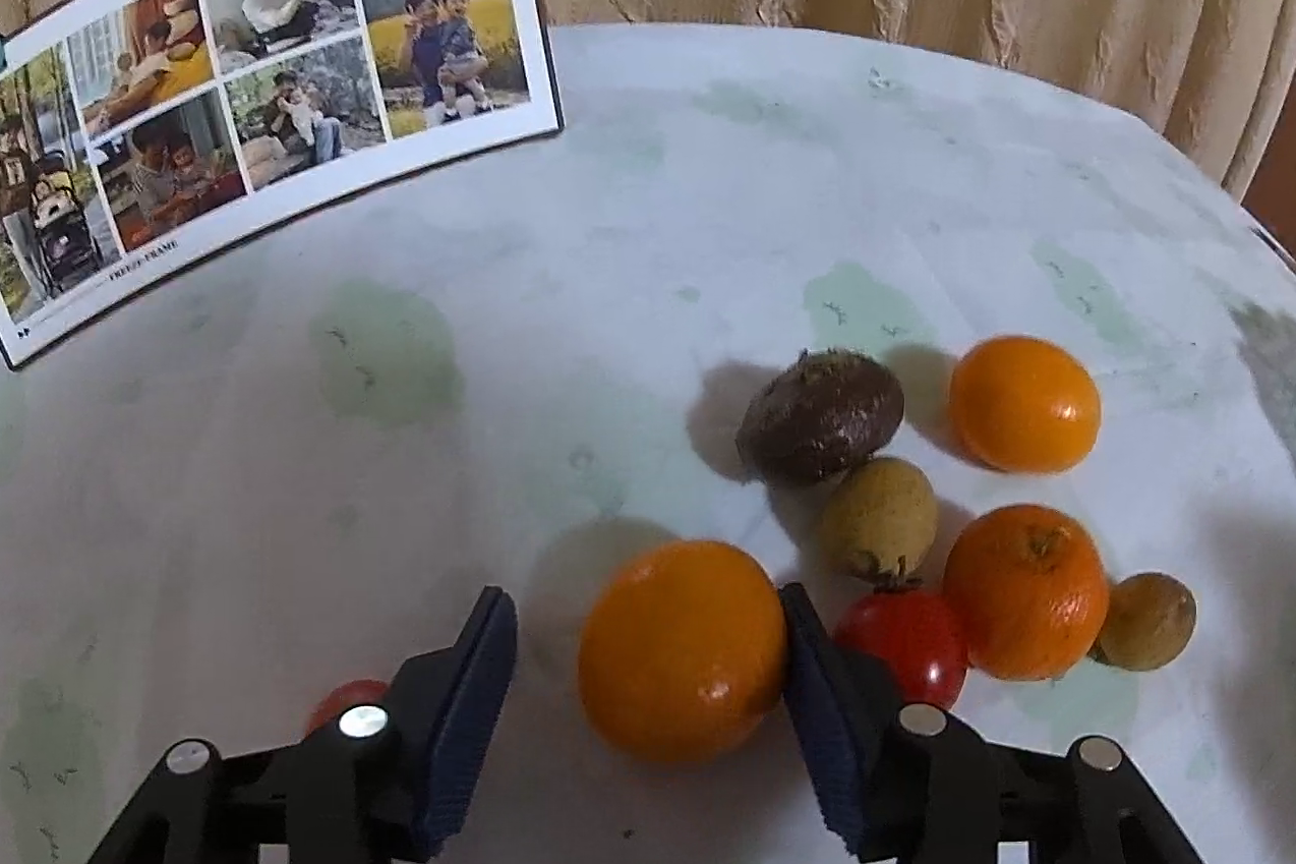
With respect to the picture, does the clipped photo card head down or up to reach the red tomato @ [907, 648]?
down

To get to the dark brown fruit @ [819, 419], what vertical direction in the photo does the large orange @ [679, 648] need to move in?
up

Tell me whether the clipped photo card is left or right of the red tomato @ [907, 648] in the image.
left

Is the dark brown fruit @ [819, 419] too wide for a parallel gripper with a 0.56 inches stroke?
yep

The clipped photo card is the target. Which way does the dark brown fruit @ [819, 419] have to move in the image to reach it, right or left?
left

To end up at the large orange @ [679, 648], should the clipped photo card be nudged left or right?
right

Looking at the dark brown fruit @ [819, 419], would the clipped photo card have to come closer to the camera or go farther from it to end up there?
closer

